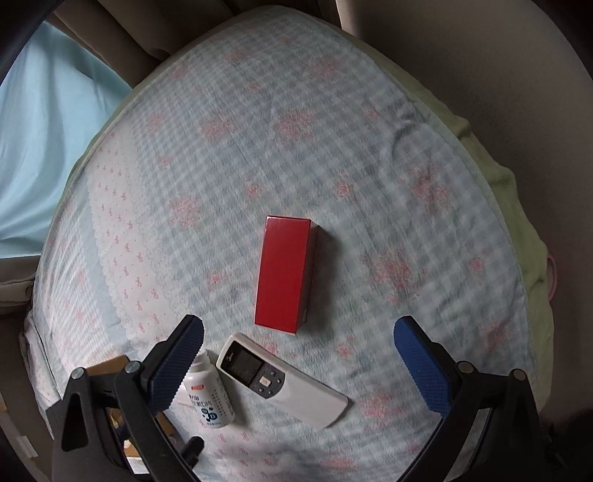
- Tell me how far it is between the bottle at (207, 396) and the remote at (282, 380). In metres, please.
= 0.100
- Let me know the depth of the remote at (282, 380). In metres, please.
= 0.230
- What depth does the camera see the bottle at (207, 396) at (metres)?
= 0.225
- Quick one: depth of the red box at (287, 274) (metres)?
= 0.205
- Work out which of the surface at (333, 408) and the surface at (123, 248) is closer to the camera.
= surface at (333, 408)
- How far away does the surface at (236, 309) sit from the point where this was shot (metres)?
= 0.256
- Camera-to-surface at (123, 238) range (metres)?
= 0.301
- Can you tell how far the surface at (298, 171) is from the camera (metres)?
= 0.241
